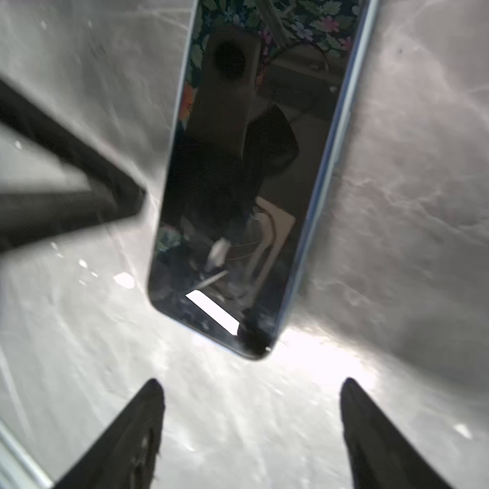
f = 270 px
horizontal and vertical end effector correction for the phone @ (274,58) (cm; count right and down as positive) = [+1.2, -9.7]
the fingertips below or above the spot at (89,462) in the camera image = above
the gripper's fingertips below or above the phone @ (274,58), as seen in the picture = below
